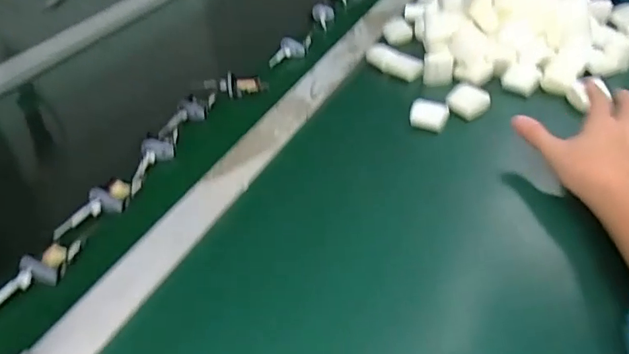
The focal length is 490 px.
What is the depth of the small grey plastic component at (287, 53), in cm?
73.6
